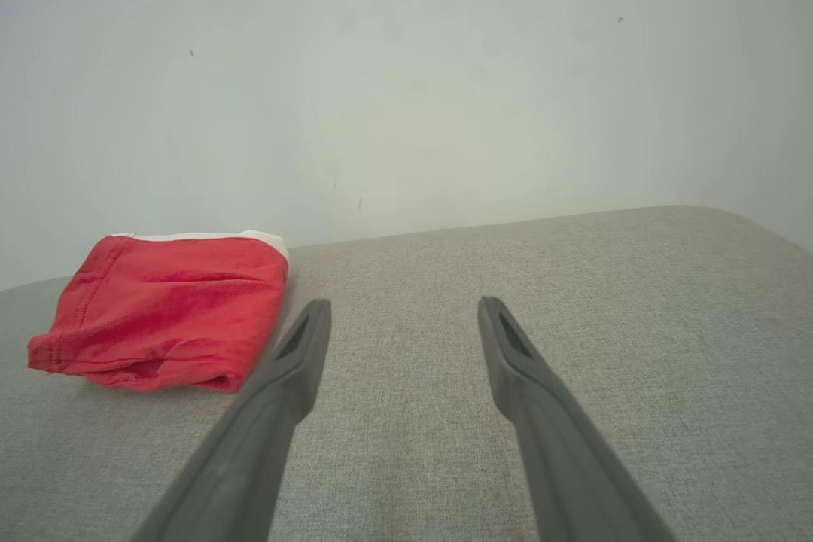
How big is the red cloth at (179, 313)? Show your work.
True size ≈ 15.9 cm
Endpoints: (56, 312), (277, 315)
Size in the image = √((277 - 56)² + (315 - 312)²) = 221 px
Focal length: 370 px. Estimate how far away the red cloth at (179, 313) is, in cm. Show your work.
Depth = focal length × true size / size in the image = 370 × 15.9 / 221 = 26.6 cm
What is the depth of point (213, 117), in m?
0.535
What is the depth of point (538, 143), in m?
0.537
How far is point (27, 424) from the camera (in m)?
0.242
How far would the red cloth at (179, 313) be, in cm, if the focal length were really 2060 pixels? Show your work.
Depth = focal length × true size / size in the image = 2060 × 15.9 / 221 = 148.2 cm
